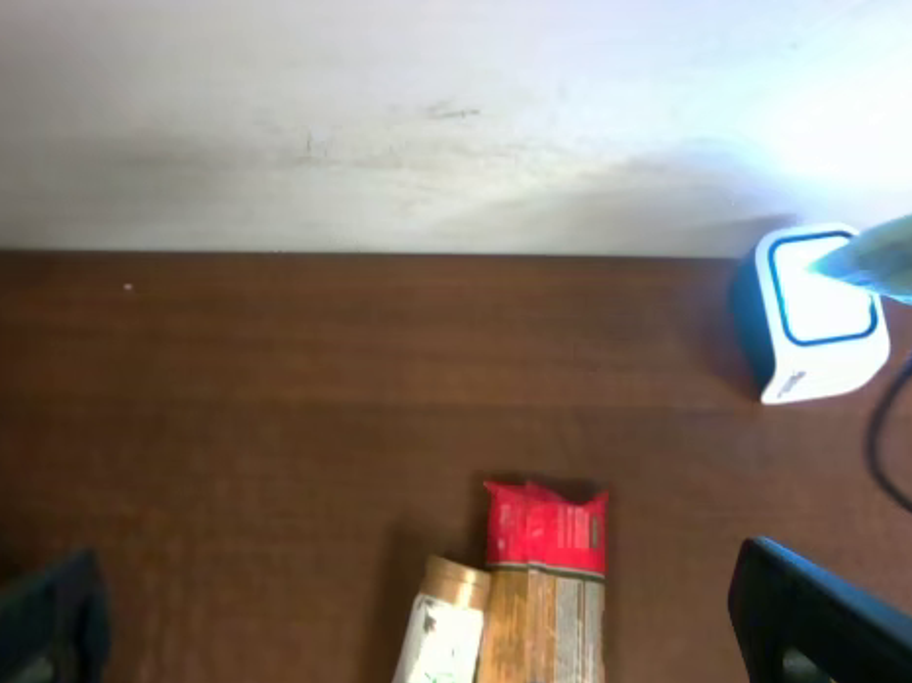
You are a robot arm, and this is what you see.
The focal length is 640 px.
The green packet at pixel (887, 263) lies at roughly 15.2 inches from the camera.
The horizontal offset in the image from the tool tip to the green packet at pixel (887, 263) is 11.2 inches right.
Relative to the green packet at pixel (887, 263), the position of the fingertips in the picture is lower.
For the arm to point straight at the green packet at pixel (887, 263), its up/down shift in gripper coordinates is 1.9 inches down.
